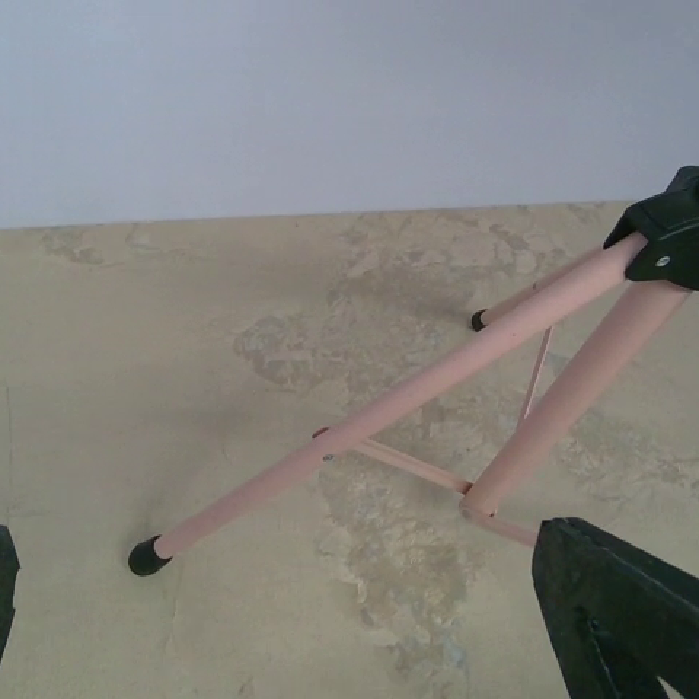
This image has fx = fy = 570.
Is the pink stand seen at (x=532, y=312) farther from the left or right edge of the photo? left
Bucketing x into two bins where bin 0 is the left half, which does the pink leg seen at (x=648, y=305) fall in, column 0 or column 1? column 1
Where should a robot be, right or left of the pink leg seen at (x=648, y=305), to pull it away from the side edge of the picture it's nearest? left
